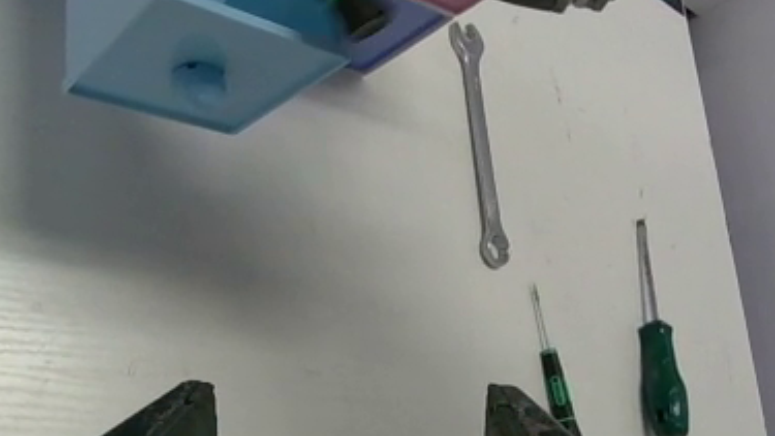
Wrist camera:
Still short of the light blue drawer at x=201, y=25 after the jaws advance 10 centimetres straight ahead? yep
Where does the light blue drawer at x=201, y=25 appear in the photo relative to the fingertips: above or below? above
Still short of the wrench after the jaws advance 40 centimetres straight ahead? nope
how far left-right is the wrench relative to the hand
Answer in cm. right 8.6
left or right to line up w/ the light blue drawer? left
